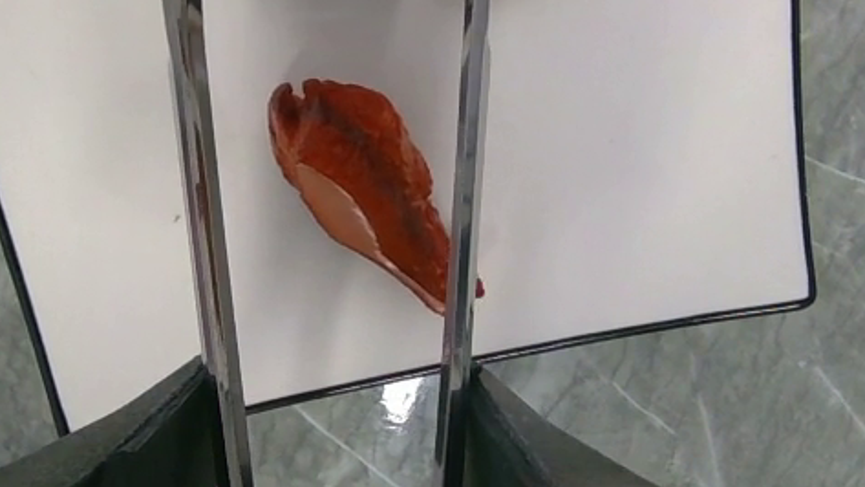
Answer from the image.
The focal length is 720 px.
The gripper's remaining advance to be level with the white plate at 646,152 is 71mm.
